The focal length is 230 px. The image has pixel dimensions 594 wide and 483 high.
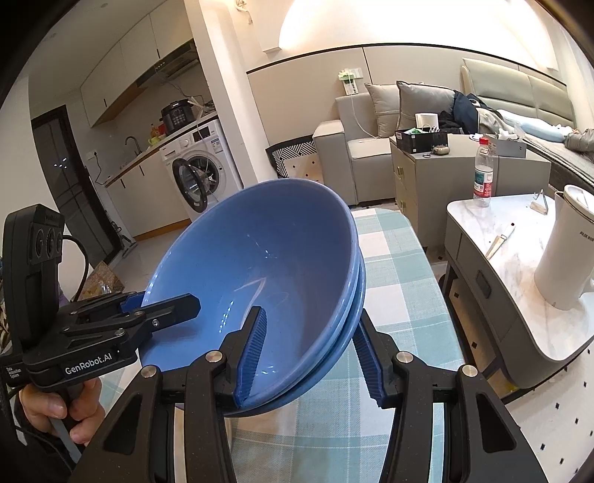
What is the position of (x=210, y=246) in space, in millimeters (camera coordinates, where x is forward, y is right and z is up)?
(196, -78, -4)

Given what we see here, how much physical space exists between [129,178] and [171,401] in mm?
2582

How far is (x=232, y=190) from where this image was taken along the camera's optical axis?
1.721 metres

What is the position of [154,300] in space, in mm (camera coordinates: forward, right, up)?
(156, -117, -46)

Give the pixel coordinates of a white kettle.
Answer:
(565, 253)

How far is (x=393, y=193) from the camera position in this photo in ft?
4.389

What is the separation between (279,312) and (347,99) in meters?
1.875

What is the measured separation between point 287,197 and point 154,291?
133mm

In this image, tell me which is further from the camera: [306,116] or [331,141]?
[306,116]

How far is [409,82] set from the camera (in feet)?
4.679

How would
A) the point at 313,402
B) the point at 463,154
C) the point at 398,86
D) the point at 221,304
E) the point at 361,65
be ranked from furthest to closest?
the point at 361,65, the point at 398,86, the point at 463,154, the point at 313,402, the point at 221,304

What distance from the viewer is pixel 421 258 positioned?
0.356 m

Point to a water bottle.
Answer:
(483, 175)

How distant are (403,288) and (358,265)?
27.2cm

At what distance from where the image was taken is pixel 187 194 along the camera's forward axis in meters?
1.703

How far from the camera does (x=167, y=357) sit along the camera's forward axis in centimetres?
12.6

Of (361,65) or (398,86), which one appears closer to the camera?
(398,86)

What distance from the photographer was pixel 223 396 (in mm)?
61

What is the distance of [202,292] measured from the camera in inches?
7.35

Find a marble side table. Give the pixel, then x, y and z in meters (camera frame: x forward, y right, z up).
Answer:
(502, 268), at (0.358, 0.465, -0.051)
